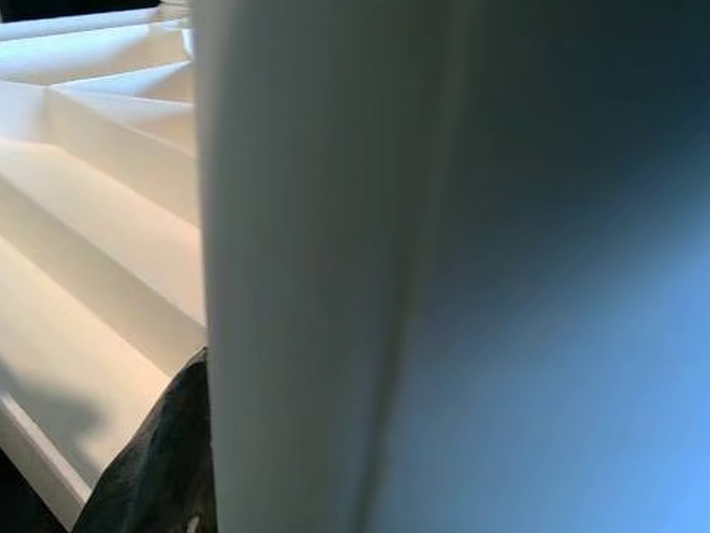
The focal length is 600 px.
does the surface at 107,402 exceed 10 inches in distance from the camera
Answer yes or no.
No.
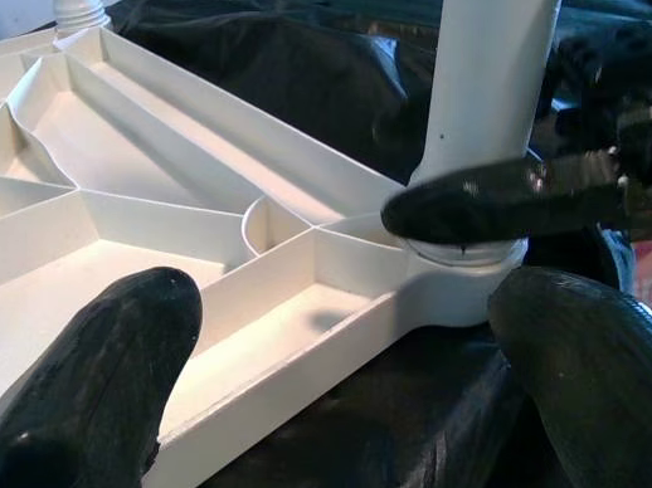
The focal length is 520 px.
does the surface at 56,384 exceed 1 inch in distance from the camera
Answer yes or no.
Yes.
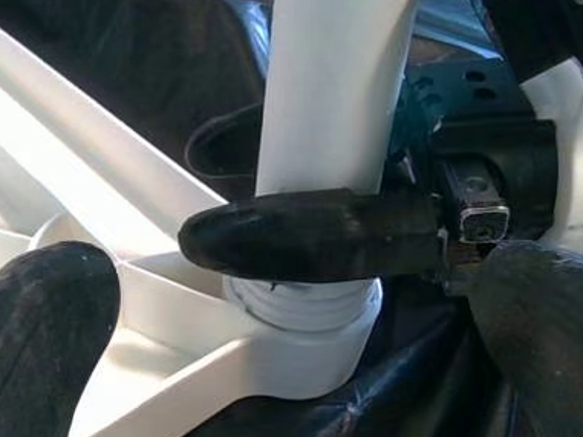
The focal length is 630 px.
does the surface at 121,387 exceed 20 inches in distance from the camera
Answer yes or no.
No.
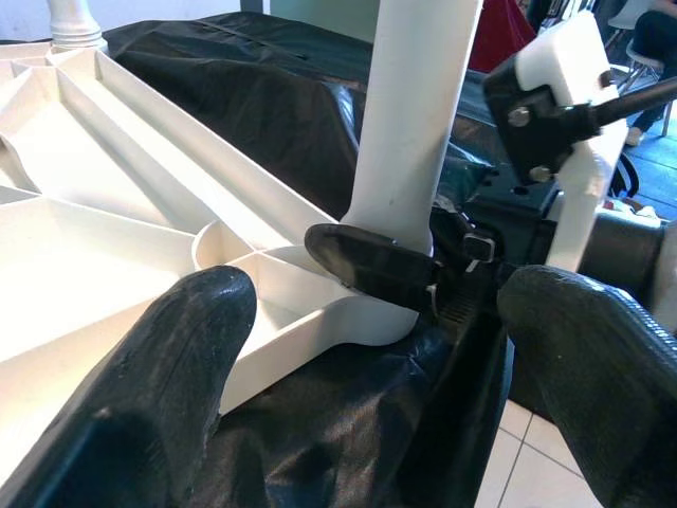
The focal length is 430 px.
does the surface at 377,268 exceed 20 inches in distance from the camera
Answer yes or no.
No.
